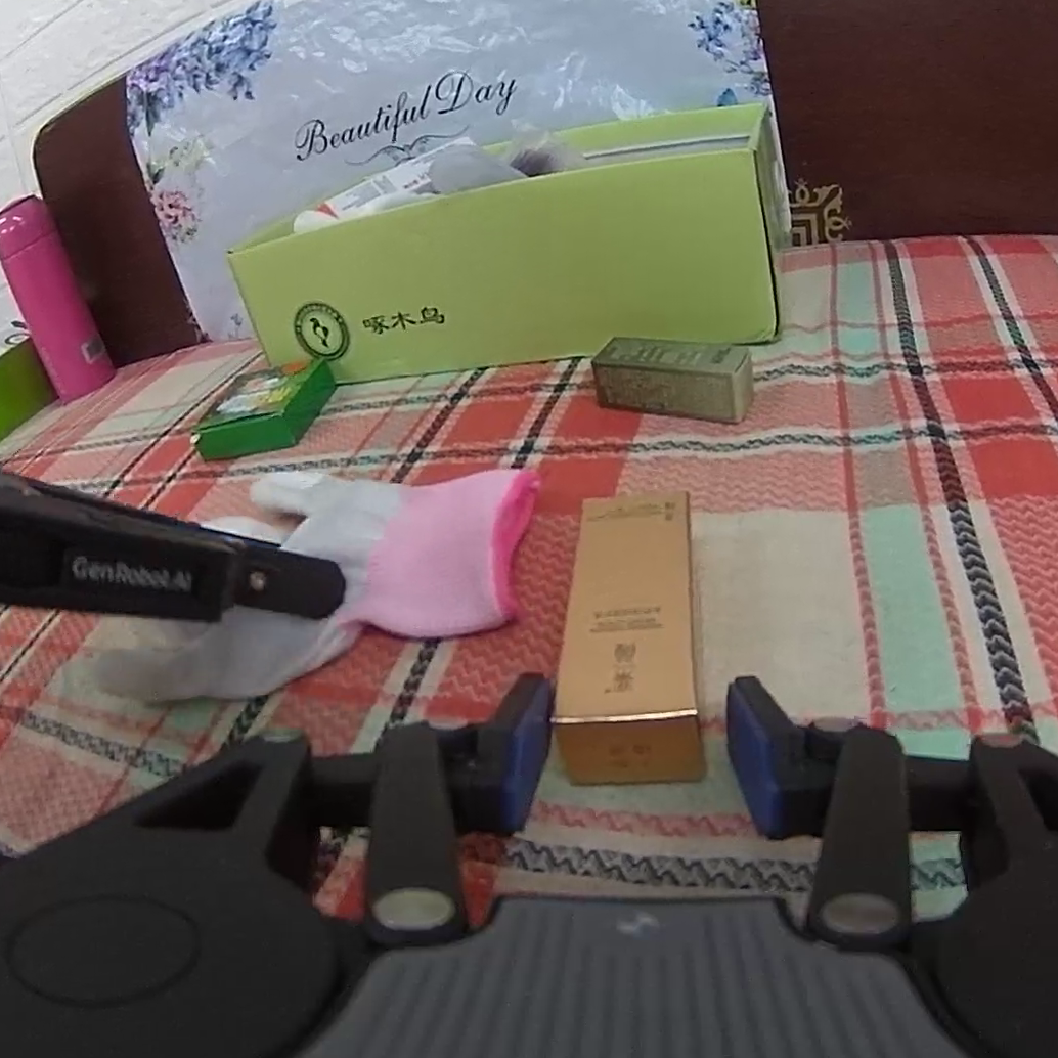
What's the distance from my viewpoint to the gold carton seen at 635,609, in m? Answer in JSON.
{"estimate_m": 0.176}
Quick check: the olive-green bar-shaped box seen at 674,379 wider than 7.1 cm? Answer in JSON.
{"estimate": false}
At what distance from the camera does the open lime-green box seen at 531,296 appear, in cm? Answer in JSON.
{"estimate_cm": 33.8}
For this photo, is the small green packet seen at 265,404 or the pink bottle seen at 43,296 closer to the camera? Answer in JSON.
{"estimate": "small green packet"}
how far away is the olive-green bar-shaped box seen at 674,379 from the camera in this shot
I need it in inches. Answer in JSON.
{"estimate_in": 11.4}
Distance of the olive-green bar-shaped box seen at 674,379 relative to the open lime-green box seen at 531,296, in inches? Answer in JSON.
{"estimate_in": 3.7}
